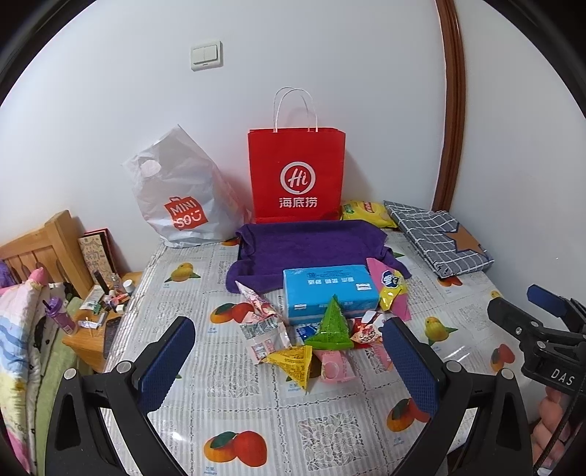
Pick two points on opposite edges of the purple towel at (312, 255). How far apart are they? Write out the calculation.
Real size: about 34.3 cm
Opposite edges: (238, 259), (392, 252)
Apparent size = sqrt((392 - 238)^2 + (259 - 252)^2) = 154 px
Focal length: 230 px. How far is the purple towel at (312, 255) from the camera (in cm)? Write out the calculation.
Depth = focal length * real size / apparent size = 230 * 34.3 / 154 = 51.2 cm
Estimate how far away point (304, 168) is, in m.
0.51
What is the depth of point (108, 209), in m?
0.60
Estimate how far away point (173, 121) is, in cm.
49.1
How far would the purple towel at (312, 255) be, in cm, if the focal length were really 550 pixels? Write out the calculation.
Depth = focal length * real size / apparent size = 550 * 34.3 / 154 = 122.5 cm
